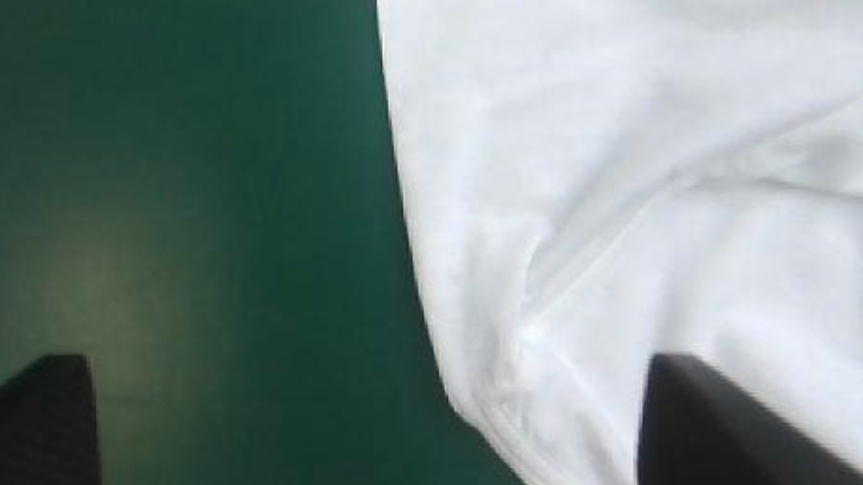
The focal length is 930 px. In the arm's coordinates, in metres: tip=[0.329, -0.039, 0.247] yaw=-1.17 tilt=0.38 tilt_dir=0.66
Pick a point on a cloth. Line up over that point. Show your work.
Cloth: at (681, 50)
Spot straight below the gripper: (425, 277)
Error right in the image ≈ 0.076 m
Error up in the image ≈ 0.066 m
Image right, in the arm's axes = (cos(yaw), sin(yaw)) = (cos(-1.17), sin(-1.17)) = (0.390, -0.921)
Image up, in the arm's axes = (-sin(yaw), cos(yaw)) = (0.921, 0.390)
Move = error right * image right + error up * image up = 0.076 * (0.390, -0.921) + 0.066 * (0.921, 0.390) = (0.090, -0.044) m
Target = tip + move = (0.329, -0.039) + (0.090, -0.044) = (0.419, -0.083) m
Distance to move = sqrt(0.090^2 + (-0.044)^2) = 0.100 m
Already lined up (within 0.02 m)? 0.100 >= 0.02, so no
